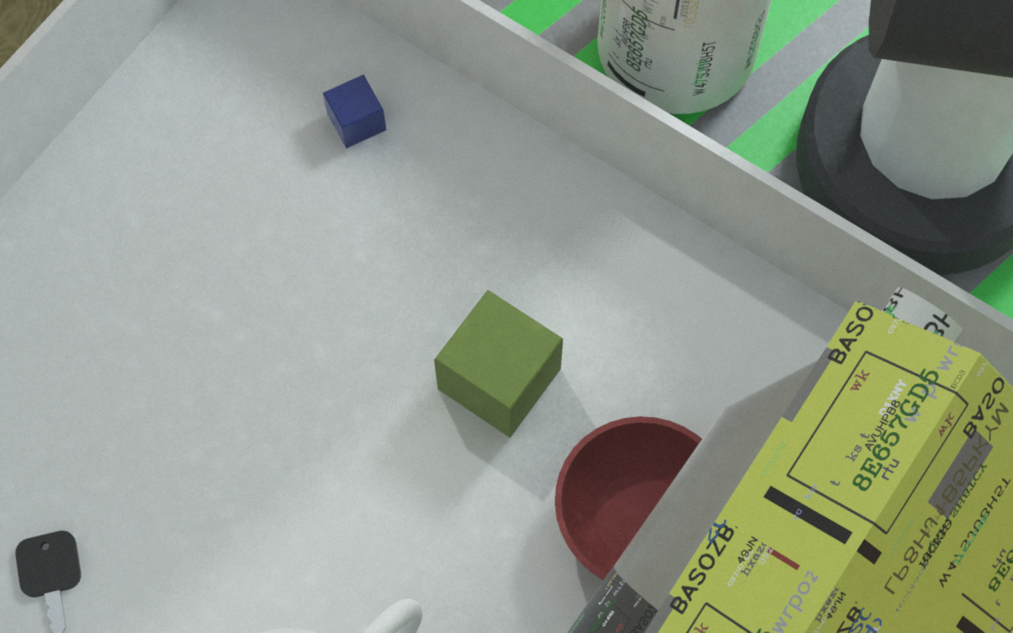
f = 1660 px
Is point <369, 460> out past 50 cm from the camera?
Yes
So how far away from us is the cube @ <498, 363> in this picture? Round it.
Approx. 75 cm
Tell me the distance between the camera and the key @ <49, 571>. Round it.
Approx. 76 cm
